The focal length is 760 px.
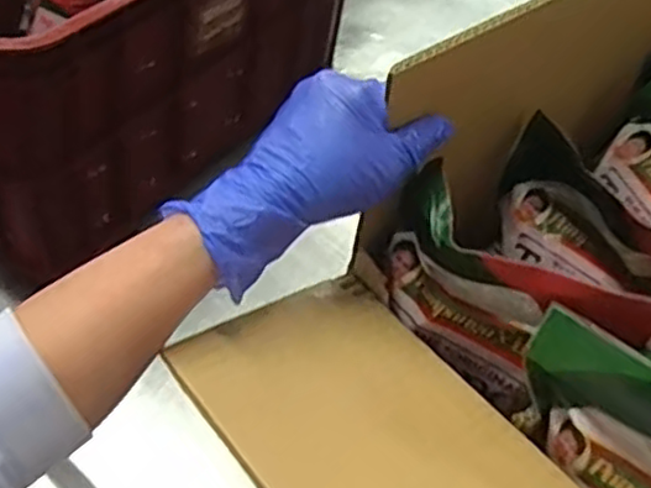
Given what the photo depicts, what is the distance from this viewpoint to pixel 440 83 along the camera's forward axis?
0.400 meters

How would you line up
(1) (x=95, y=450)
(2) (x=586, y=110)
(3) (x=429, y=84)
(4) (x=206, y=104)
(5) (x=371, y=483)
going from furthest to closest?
1. (4) (x=206, y=104)
2. (1) (x=95, y=450)
3. (2) (x=586, y=110)
4. (3) (x=429, y=84)
5. (5) (x=371, y=483)

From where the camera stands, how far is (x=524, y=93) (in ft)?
1.579

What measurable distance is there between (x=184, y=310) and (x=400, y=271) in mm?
137

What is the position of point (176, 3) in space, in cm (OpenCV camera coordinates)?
(-12.6, -20.3, 61.1)

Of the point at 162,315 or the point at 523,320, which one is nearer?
the point at 162,315

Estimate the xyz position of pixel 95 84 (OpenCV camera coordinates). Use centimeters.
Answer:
(-18.2, -12.6, 57.1)

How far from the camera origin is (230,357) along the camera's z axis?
37.2 centimetres

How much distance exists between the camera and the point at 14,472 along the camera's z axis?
0.317 metres

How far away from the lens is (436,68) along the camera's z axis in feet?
1.278

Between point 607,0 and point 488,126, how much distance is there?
105 mm

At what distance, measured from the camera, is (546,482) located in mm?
378

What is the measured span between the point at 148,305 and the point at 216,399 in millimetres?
53

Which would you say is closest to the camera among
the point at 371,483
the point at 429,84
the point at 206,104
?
the point at 371,483

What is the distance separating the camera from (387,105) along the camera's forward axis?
15.01 inches

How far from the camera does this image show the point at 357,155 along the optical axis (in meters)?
0.376

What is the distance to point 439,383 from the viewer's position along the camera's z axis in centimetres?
40.6

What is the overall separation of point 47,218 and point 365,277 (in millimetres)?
353

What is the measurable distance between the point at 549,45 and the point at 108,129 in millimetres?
351

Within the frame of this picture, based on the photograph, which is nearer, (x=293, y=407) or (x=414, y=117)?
(x=293, y=407)

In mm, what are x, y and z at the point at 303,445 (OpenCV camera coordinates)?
(-12, 87, 345)

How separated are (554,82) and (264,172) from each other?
22.5 cm

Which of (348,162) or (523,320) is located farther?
(523,320)
